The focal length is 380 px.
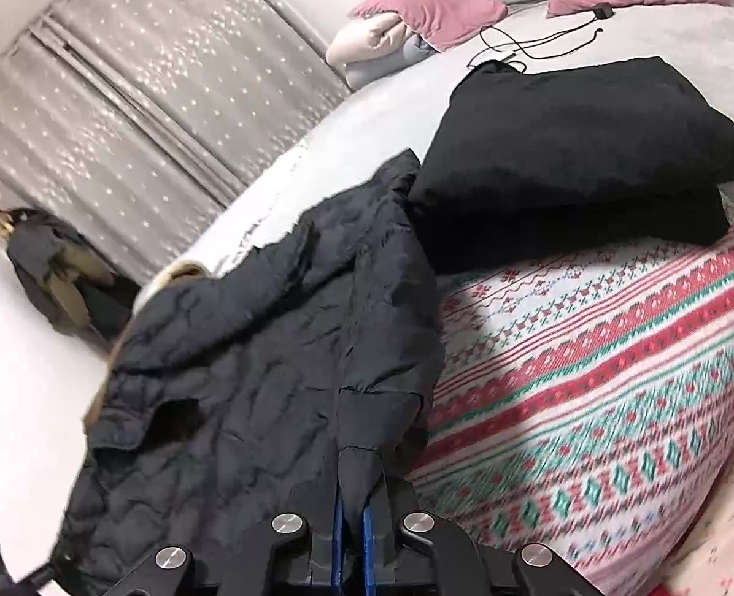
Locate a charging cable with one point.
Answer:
(537, 41)

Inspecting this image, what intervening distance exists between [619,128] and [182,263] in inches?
34.87

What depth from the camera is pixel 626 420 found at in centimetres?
16.7

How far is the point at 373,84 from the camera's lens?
1.57 m

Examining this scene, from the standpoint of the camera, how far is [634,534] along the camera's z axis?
12.3 cm

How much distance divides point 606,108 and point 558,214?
108mm

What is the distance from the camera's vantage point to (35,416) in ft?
3.75

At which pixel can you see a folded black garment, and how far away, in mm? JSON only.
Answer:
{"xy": [574, 154], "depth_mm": 237}

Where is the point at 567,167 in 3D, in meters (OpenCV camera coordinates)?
(0.144, -0.100, 0.239)

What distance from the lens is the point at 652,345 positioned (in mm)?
185

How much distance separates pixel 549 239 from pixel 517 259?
0.04 m

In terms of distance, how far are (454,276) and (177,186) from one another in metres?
2.34

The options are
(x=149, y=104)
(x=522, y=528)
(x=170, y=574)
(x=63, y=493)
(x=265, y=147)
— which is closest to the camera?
(x=170, y=574)

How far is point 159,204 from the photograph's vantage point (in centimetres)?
213.0

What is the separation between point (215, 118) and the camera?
2168 mm

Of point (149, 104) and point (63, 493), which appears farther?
point (149, 104)

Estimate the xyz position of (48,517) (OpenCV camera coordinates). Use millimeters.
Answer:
(-1128, 713, 813)

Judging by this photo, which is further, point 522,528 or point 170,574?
point 522,528

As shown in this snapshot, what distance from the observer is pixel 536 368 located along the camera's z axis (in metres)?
0.23
